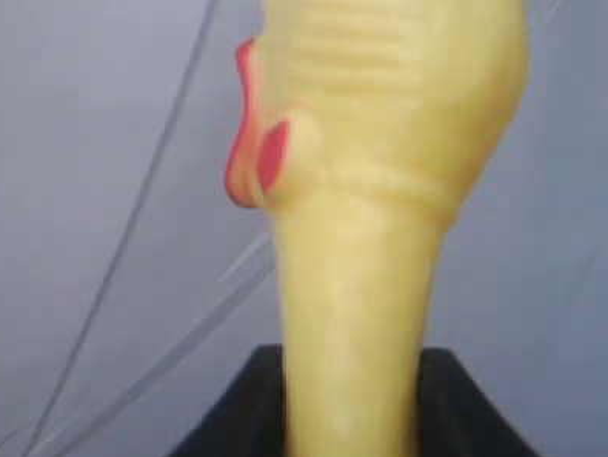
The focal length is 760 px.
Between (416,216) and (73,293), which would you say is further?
(73,293)

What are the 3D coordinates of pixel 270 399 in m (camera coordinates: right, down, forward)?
(-0.004, 0.022, 0.098)

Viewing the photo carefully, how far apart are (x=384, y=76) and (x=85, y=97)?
0.839ft

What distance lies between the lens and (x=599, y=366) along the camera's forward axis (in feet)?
2.15

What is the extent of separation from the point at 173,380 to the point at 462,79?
14.00 inches

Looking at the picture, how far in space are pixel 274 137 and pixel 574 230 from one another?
48.9 cm

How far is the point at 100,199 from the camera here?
0.36 meters

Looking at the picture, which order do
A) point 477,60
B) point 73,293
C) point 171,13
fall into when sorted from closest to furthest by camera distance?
point 477,60, point 171,13, point 73,293

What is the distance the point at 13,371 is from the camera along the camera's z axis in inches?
14.81

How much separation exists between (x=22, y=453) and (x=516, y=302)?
0.34 meters

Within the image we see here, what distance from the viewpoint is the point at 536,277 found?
55.5 centimetres

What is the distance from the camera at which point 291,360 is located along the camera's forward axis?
0.11 m

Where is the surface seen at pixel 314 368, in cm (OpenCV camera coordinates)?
(0.2, 1.9, 10.4)

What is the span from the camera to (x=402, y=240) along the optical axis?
104 millimetres

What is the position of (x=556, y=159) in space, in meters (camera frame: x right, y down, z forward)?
(0.172, -0.047, 0.508)

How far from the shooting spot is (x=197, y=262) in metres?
0.40

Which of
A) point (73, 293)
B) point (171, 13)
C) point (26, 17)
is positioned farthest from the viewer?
point (73, 293)

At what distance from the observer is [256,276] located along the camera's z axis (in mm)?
424

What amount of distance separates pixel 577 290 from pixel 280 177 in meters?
0.53

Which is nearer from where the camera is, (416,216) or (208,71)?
(416,216)

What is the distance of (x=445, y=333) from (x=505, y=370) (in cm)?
8.8

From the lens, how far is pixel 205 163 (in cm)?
37.6

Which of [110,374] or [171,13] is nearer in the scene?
[171,13]
